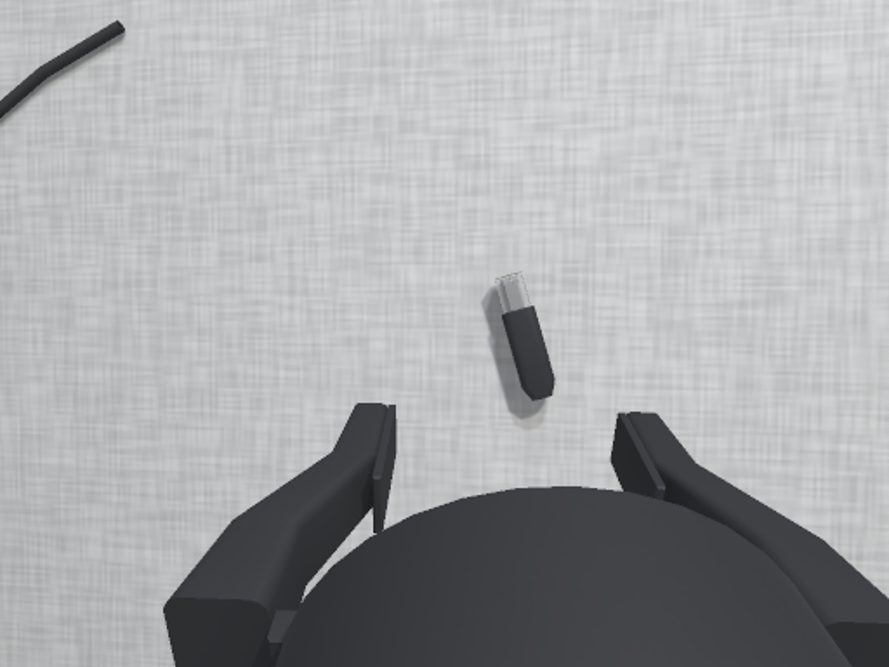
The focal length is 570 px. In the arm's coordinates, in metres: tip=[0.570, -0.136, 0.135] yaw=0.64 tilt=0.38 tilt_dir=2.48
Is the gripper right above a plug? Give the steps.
Plug: pixel (525, 337)
Where the gripper would land: (506, 395)
Error right in the image ≈ 0.007 m
Error up in the image ≈ 0.026 m
Image right, in the arm's axes = (cos(yaw), sin(yaw)) = (cos(0.64), sin(0.64)) = (0.802, 0.597)
Image up, in the arm's axes = (-sin(yaw), cos(yaw)) = (-0.597, 0.802)
Move = error right * image right + error up * image up = 0.007 * (0.802, 0.597) + 0.026 * (-0.597, 0.802) = (-0.010, 0.025) m
New position = tip + move = (0.570, -0.136) + (-0.010, 0.025) = (0.560, -0.111) m
Length of the move = sqrt((-0.010)^2 + 0.025^2) = 0.027 m
Lined up (within 0.02 m)? 0.027 >= 0.02, so no
